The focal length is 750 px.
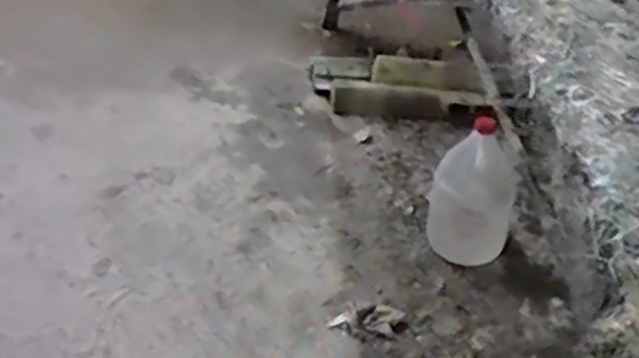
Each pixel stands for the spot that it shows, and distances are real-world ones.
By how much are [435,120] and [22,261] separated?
44.71 inches

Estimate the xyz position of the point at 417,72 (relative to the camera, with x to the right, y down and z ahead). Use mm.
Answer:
(286, -309, 2178)

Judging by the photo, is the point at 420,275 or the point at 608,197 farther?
the point at 420,275

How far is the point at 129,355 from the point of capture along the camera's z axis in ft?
4.671

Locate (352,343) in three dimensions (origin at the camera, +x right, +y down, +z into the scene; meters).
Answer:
(0.062, 0.312, 1.417)

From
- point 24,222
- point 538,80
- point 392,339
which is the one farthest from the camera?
point 24,222

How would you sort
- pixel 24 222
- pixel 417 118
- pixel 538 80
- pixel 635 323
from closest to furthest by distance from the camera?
pixel 635 323 → pixel 538 80 → pixel 24 222 → pixel 417 118

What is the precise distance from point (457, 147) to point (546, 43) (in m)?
0.819

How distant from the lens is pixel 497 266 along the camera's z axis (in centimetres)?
167.7

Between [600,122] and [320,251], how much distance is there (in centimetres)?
104.5

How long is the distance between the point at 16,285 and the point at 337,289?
25.18 inches

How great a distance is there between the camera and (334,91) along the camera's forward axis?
2185 millimetres

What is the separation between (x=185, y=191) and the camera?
5.743 feet

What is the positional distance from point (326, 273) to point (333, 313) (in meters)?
0.121

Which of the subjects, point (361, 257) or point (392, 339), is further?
point (361, 257)

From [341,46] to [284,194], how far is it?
3.241 ft

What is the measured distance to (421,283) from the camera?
157.9cm

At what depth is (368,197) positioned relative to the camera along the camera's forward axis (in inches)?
71.55

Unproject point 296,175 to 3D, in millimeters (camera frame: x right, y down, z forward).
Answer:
(-58, -8, 1887)

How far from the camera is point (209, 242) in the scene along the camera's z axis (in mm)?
1657

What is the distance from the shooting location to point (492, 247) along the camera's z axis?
158.5 centimetres

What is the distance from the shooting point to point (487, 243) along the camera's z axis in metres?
1.576
